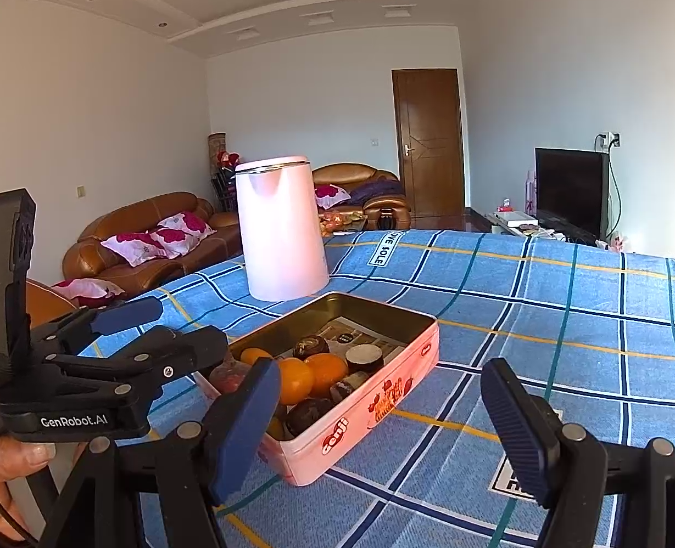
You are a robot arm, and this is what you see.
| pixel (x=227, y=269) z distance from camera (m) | 0.603 |
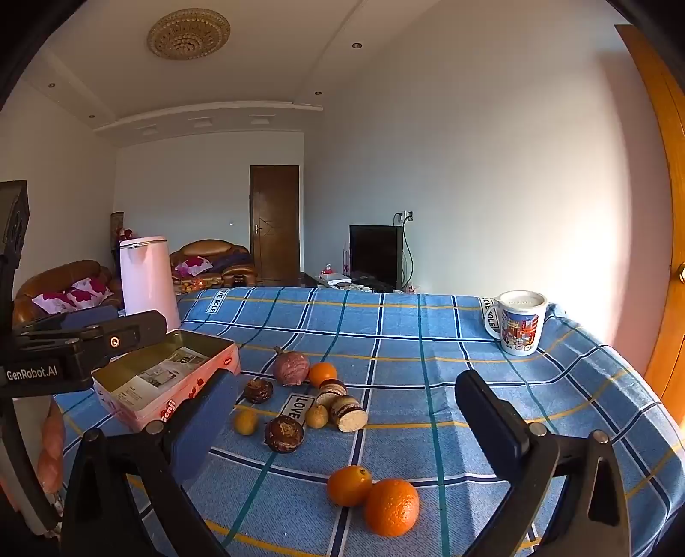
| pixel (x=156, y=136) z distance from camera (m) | 2.941 |
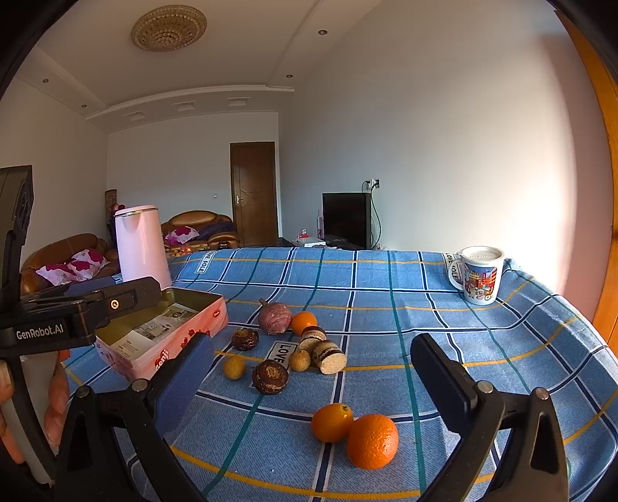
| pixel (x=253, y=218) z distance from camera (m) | 4.485 |
